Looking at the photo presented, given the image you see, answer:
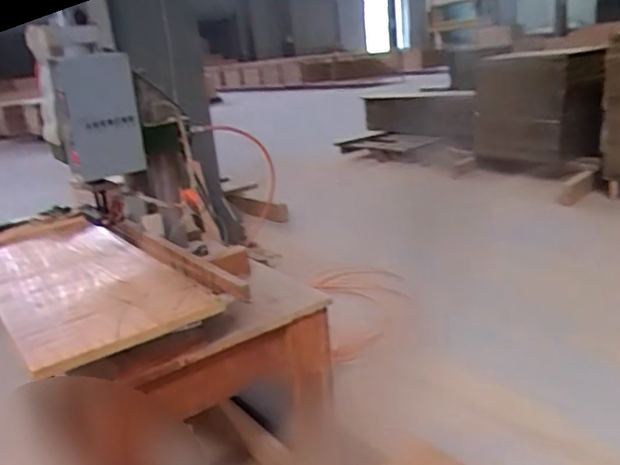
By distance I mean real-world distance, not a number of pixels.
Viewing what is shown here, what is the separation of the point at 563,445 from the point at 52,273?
120.0cm

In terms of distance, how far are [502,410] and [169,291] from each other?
0.878 m

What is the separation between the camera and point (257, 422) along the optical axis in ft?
4.050

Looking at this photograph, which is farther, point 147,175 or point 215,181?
point 215,181

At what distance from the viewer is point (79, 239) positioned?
1.389 meters

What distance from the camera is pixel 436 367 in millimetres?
1639

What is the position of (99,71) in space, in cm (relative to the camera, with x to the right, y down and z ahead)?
(-39.1, -29.9, 107.3)

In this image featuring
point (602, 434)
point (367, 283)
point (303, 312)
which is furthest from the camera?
point (367, 283)

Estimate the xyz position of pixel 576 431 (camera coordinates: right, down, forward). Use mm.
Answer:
(619, 464, 1340)

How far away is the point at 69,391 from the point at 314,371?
610mm

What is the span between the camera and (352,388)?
1.746 m

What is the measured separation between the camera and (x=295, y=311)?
1176 millimetres

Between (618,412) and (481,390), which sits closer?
(618,412)

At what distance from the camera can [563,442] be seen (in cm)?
132.7

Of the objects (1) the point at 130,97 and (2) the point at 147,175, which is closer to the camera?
(1) the point at 130,97

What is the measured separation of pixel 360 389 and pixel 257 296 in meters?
0.659

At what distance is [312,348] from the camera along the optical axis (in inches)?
48.53

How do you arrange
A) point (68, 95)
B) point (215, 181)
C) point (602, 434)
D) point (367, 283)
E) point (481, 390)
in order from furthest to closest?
point (215, 181) → point (367, 283) → point (481, 390) → point (602, 434) → point (68, 95)

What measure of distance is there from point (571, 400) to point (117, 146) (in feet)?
3.973

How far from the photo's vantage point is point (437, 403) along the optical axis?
154.9 centimetres

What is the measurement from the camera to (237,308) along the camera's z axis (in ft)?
3.908

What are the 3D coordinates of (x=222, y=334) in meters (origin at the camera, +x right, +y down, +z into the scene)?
(-0.172, 0.202, 1.140)

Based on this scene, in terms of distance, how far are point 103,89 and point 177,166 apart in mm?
334
